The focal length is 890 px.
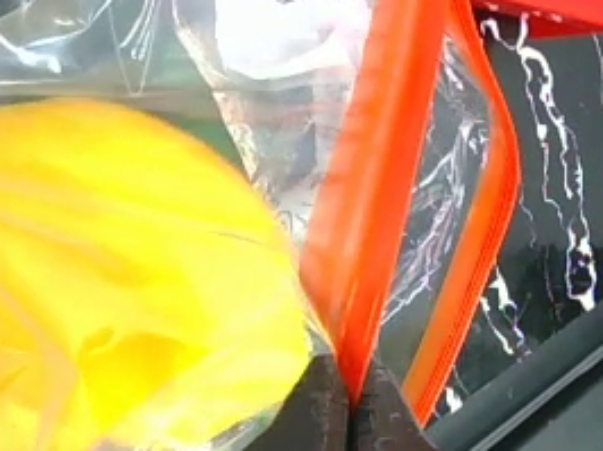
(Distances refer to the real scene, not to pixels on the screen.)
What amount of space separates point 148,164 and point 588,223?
0.992 ft

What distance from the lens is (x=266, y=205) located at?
8.36 inches

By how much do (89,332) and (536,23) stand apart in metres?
0.281

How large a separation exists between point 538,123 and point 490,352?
112 millimetres

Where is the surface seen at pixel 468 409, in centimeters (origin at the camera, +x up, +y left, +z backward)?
(-8.7, -7.9, -41.0)

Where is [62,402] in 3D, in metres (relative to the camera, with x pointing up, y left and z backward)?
(-0.040, 0.054, -0.202)

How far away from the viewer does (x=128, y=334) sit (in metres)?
0.202

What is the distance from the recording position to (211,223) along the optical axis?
0.683ft

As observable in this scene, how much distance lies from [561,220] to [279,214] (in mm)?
263

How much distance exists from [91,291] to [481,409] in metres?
0.262

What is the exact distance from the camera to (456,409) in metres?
0.405

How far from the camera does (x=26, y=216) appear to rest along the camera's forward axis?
208mm

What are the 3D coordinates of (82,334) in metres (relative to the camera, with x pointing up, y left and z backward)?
(-0.025, 0.049, -0.202)

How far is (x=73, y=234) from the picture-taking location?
0.207 meters

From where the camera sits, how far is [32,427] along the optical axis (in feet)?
0.665

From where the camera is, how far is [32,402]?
20.3 cm

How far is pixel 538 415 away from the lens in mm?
446
